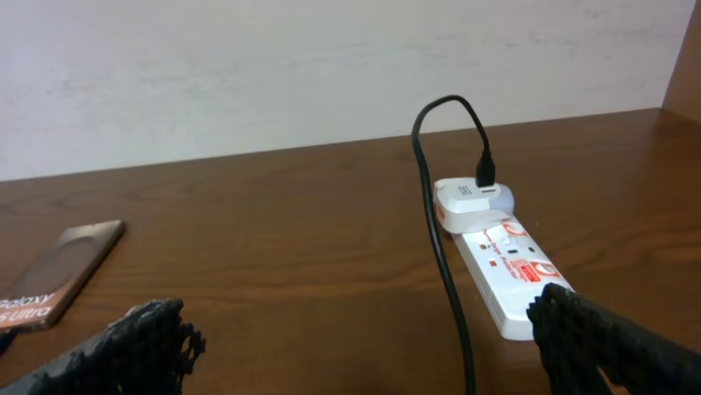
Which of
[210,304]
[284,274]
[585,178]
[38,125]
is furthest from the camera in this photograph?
[38,125]

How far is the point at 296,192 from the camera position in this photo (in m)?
0.490

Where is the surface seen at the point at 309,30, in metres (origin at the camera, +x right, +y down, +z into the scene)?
(-0.056, -0.246, 0.526)

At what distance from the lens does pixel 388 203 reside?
0.445m

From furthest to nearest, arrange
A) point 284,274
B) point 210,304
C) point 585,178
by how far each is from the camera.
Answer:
point 585,178, point 284,274, point 210,304

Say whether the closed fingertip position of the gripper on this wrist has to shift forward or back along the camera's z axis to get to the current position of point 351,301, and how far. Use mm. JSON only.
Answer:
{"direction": "forward", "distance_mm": 221}

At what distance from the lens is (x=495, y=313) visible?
275mm

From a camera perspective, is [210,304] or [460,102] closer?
[210,304]

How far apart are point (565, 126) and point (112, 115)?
74.8 centimetres

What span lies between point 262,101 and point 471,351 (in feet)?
1.553

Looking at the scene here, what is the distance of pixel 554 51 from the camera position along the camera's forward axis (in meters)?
0.556

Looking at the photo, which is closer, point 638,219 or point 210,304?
point 210,304

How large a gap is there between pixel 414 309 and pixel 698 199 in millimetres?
355

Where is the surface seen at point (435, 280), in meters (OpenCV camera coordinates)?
(0.081, 0.077, 0.326)

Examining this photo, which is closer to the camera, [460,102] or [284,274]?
[284,274]

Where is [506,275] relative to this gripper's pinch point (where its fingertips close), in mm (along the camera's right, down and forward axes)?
(129, 30, 193)

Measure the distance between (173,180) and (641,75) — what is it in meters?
0.781

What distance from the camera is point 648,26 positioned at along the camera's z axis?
0.544m

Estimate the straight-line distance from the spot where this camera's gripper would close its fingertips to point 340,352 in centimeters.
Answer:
19.8

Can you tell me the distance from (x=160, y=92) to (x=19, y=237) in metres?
0.275

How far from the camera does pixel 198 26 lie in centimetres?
51.7

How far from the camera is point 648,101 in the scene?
604 millimetres

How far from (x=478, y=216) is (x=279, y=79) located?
0.382m

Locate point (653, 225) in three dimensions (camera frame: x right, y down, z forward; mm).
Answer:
(313, 30, 360)

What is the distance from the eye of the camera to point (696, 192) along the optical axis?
1.311 feet

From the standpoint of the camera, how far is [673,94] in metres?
0.586

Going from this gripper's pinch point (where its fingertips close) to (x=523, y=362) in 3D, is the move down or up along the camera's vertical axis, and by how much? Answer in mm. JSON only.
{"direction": "down", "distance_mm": 84}
